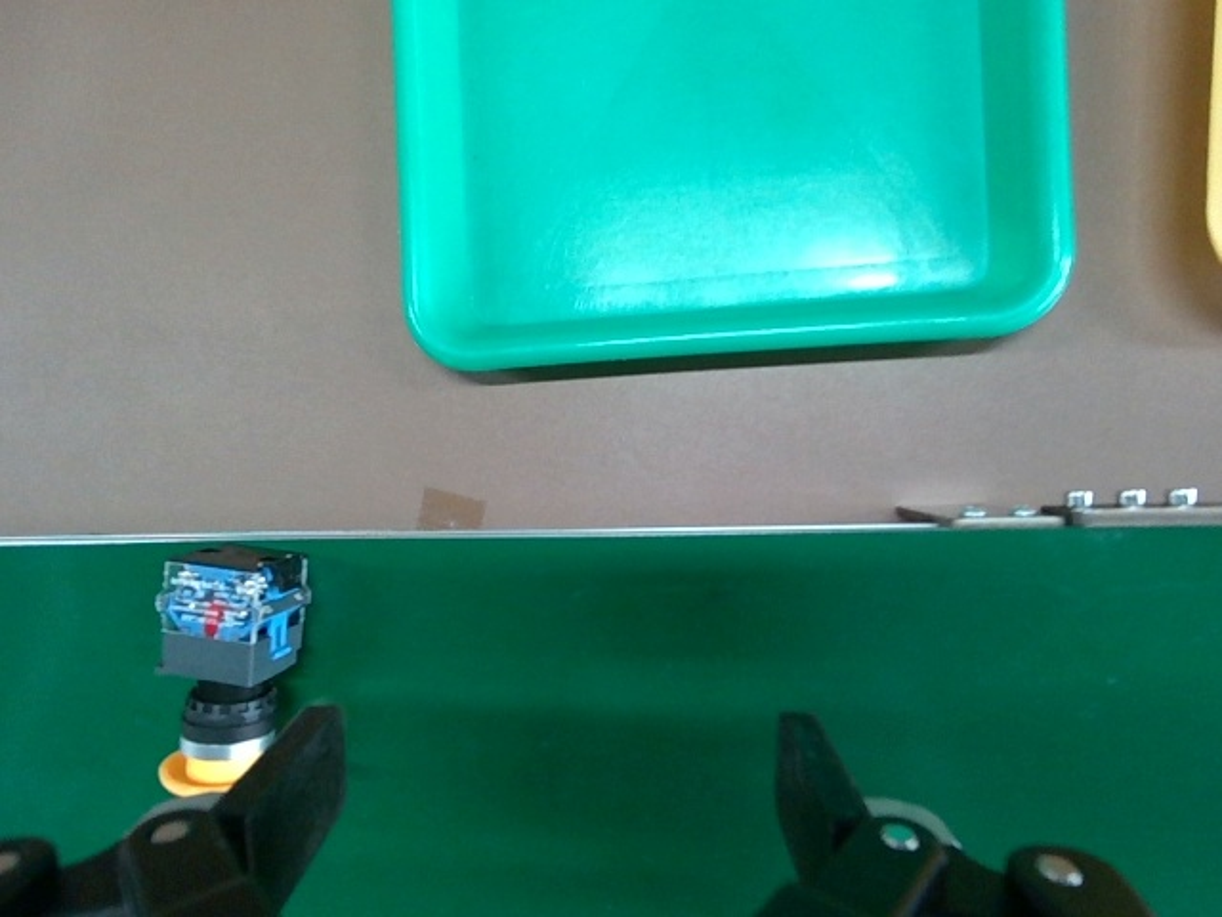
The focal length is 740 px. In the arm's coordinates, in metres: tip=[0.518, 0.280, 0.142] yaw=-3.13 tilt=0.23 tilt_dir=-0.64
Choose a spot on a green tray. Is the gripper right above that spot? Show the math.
Green tray: pixel (642, 176)
Spot straight below the gripper: (625, 649)
Offset right in the picture ~ -0.001 m
Offset up in the picture ~ 0.182 m
Picture right, in the arm's axes = (cos(yaw), sin(yaw)) = (cos(-3.13), sin(-3.13)) = (-1.000, -0.012)
Picture up, in the arm's axes = (-sin(yaw), cos(yaw)) = (0.012, -1.000)
Move = offset right * picture right + offset up * picture up = -0.001 * (-1.000, -0.012) + 0.182 * (0.012, -1.000) = (0.003, -0.182) m
Target = tip + move = (0.518, 0.280) + (0.003, -0.182) = (0.521, 0.098) m
Length of the move = sqrt(0.003**2 + (-0.182)**2) = 0.182 m
Lined up (within 0.02 m)? 0.182 >= 0.02, so no
